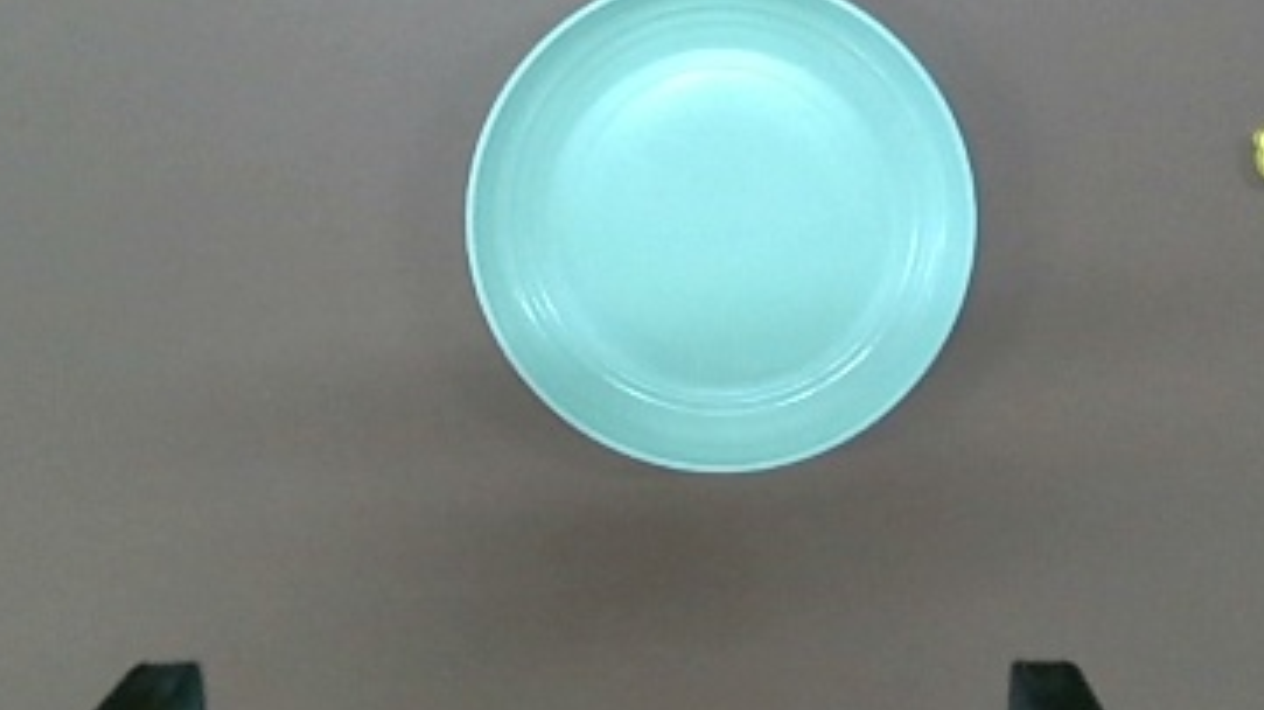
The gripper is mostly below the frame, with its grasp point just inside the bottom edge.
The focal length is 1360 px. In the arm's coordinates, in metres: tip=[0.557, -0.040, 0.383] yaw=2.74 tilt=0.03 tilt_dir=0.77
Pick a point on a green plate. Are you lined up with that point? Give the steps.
Green plate: pixel (723, 225)
Going straight down, the gripper lands at: (685, 221)
Gap right in the picture ≈ 0.015 m
Gap up in the picture ≈ -0.002 m
Picture right, in the arm's axes = (cos(yaw), sin(yaw)) = (cos(2.74), sin(2.74)) = (-0.920, 0.391)
Picture up, in the arm's axes = (-sin(yaw), cos(yaw)) = (-0.391, -0.920)
Move = gap right * picture right + gap up * picture up = 0.015 * (-0.920, 0.391) + (-0.002) * (-0.391, -0.920) = (-0.013, 0.008) m
Goal = tip + move = (0.557, -0.040) + (-0.013, 0.008) = (0.544, -0.032) m
Distance to move = sqrt((-0.013)^2 + 0.008^2) = 0.015 m
Lined up (within 0.02 m)? 0.015 < 0.02, so yes
